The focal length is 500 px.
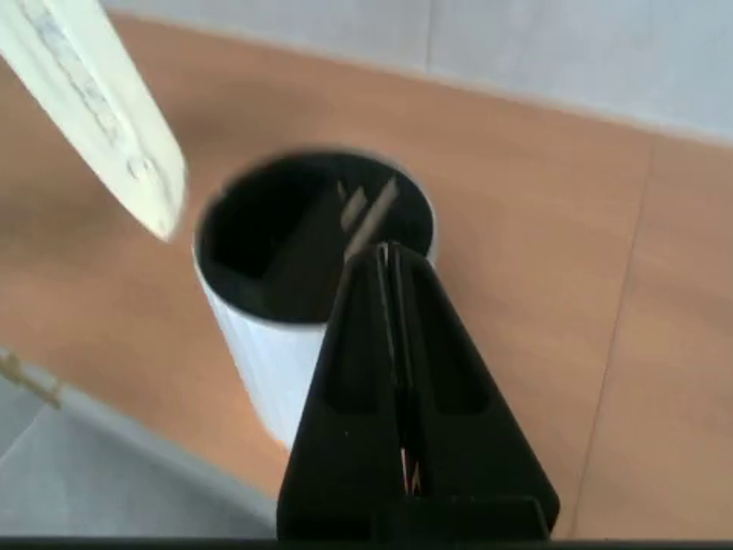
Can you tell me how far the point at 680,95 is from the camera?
1.948 feet

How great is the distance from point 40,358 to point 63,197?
25.1cm

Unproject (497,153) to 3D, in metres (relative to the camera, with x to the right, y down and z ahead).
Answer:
(0.167, -0.156, 0.647)

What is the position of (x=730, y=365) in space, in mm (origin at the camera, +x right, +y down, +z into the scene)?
(333, 83, 464)

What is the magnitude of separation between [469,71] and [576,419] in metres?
0.484

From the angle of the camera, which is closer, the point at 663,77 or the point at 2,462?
the point at 663,77

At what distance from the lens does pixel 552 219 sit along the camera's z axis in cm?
58.2

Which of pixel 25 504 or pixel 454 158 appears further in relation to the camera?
pixel 25 504

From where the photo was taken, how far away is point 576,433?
1.412 feet

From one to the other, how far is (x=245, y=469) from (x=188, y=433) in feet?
0.214

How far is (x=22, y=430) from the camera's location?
119.4 centimetres

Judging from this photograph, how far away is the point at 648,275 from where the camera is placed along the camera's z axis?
1.741 ft

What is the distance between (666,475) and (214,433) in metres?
0.380

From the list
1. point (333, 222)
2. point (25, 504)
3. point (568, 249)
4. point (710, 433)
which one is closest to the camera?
point (333, 222)

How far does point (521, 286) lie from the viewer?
1.724 ft

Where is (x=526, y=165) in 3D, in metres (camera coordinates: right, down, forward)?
(0.201, -0.138, 0.638)

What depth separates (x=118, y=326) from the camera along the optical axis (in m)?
0.514

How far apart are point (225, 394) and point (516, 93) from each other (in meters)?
0.544

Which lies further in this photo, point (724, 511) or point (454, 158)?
point (454, 158)

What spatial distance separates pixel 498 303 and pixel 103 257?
1.489ft

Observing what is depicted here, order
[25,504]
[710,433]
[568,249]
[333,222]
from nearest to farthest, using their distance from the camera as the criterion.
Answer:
[333,222] → [710,433] → [568,249] → [25,504]

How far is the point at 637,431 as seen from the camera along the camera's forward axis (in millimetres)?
430

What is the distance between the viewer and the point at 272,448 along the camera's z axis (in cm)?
42.9
